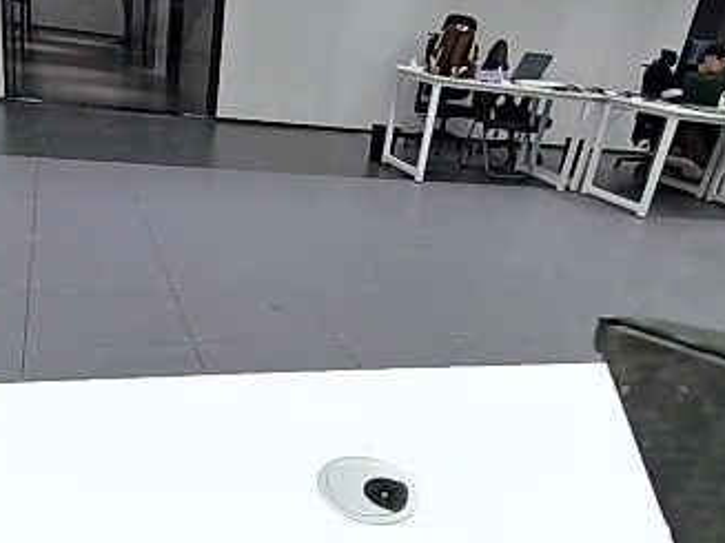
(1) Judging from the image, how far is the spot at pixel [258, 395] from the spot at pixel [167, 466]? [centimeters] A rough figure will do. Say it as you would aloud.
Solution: Ten centimetres
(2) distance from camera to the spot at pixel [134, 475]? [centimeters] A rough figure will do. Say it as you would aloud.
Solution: Thirty-seven centimetres
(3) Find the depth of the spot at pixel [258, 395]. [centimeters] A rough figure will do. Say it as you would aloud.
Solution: Forty-seven centimetres
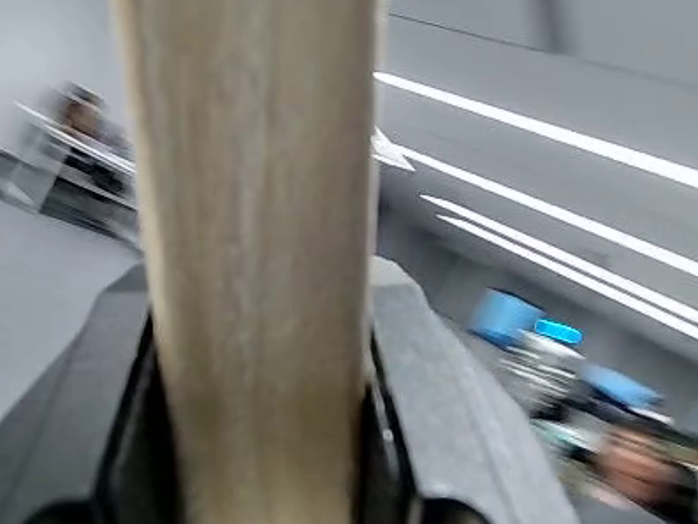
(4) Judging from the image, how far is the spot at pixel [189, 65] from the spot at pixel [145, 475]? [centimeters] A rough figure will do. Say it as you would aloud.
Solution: Five centimetres
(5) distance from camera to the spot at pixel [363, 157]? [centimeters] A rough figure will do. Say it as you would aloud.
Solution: Six centimetres
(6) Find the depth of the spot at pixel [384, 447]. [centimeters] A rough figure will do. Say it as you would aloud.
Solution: Six centimetres
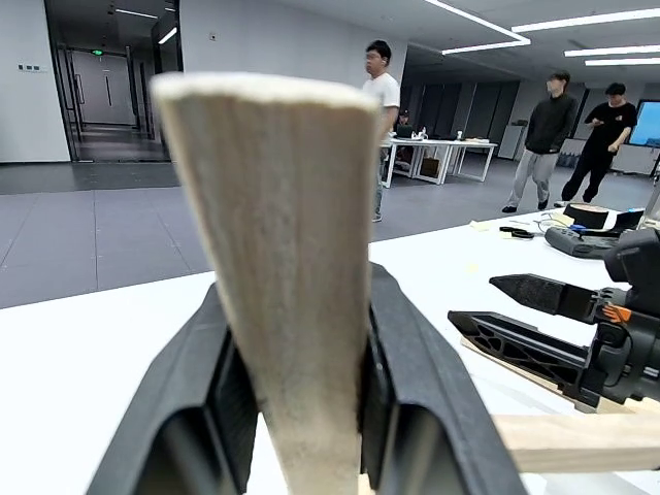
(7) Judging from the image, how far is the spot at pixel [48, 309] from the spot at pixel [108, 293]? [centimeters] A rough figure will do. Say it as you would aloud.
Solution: Six centimetres
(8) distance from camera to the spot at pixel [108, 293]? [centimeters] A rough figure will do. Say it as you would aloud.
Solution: Forty centimetres
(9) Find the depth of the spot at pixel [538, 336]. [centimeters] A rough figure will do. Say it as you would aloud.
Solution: Twenty-two centimetres
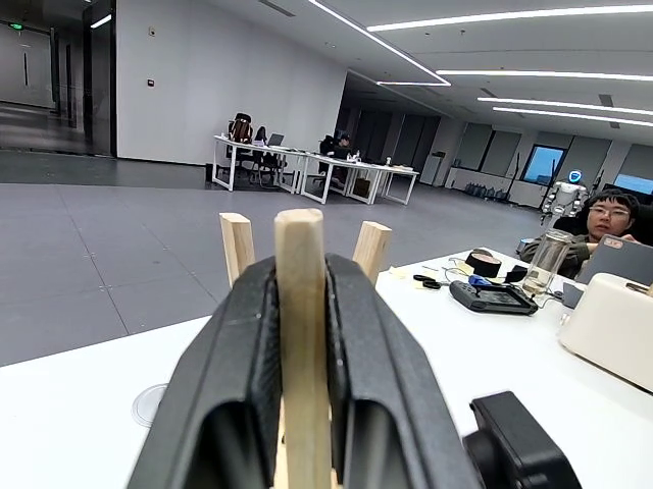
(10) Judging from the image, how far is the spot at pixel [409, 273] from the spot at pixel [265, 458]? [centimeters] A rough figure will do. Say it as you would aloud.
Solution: Ninety-two centimetres
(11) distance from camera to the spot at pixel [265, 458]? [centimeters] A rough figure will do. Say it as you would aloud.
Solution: Six centimetres
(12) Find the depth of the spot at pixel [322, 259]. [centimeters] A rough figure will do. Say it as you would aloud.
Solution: Eight centimetres
